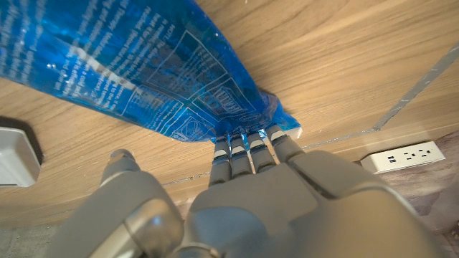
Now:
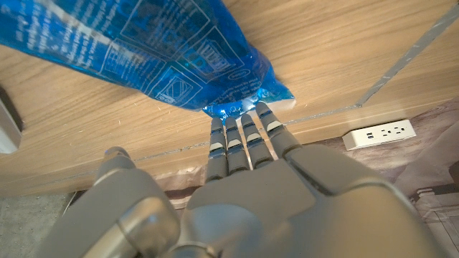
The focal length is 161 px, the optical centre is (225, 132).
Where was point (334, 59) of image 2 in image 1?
[348, 85]
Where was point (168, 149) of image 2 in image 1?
[179, 177]
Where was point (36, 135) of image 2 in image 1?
[53, 167]
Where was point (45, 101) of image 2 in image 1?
[66, 136]
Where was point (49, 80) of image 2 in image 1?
[71, 117]
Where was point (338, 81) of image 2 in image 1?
[352, 106]
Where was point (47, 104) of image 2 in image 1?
[67, 139]
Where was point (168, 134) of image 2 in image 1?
[179, 163]
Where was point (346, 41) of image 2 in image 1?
[359, 69]
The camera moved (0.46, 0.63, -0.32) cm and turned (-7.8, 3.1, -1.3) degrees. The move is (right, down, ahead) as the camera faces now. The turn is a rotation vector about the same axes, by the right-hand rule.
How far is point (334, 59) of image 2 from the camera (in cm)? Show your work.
Same point in image 1: (348, 85)
Lens distortion: small, but non-square pixels can throw off triangulation
Depth ≈ 16.4 cm
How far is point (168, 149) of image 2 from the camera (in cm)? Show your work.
Same point in image 1: (179, 177)
Lens distortion: small
Without the rotation = (179, 177) rotated by (7.8, -3.1, 1.3) degrees = (170, 154)
Shift in y = 154 − 149 = 5 px, too small to triangulate
Depth ≈ 37.8 cm
